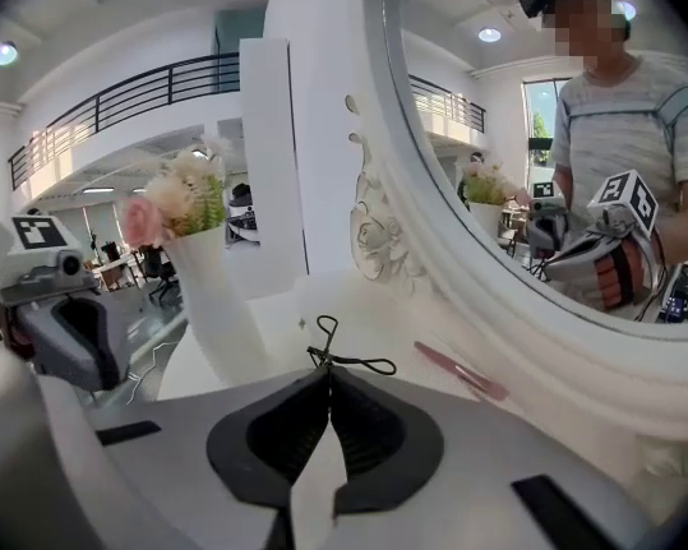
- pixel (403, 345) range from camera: 8.7 in
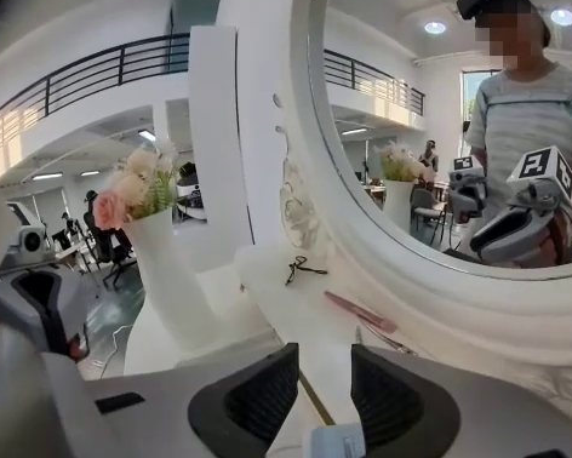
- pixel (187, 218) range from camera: 47.3 in
